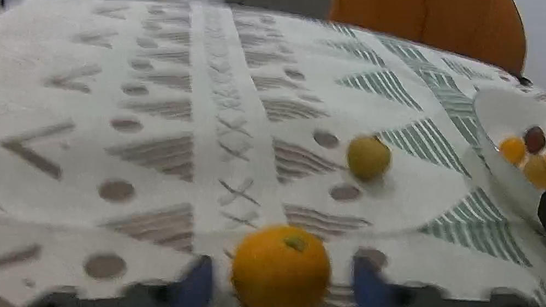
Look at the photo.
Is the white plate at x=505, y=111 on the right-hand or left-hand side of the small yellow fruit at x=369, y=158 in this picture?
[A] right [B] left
A
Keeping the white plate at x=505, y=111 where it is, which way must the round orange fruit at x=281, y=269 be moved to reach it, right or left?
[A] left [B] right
B
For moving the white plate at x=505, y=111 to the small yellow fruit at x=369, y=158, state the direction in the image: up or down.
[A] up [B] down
B
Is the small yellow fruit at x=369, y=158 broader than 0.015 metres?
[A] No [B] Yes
B
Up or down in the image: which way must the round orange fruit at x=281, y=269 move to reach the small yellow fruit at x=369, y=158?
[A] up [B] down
A
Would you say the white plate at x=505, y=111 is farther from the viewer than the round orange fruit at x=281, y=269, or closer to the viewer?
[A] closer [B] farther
B
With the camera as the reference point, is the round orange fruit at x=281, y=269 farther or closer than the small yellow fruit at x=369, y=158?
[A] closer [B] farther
A
